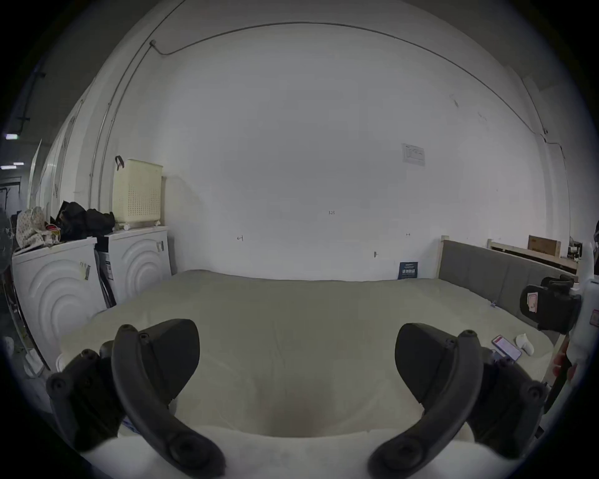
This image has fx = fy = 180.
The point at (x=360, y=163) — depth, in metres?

It's roughly 1.133 meters from the lens.

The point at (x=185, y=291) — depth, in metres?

It's roughly 0.824 meters from the lens.

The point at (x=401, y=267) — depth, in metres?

It's roughly 1.212 meters from the lens.

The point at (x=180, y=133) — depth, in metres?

It's roughly 1.128 meters from the lens.

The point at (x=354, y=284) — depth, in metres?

It's roughly 1.105 meters from the lens.

